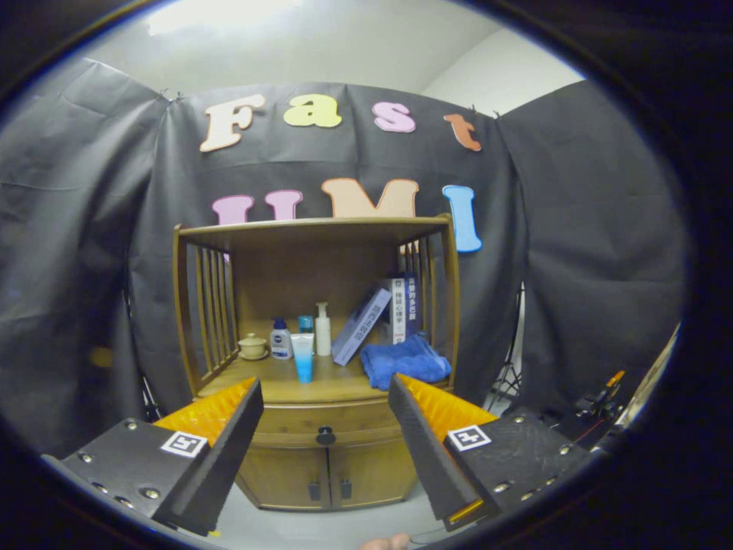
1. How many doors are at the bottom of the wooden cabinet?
Two doors
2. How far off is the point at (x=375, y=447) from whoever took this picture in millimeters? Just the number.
414
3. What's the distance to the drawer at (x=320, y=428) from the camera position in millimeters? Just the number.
384
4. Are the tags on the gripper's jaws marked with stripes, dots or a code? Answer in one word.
Code
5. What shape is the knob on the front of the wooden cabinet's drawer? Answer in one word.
Round
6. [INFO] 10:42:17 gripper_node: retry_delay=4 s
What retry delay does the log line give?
4 s
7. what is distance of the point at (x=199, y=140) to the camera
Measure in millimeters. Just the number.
676
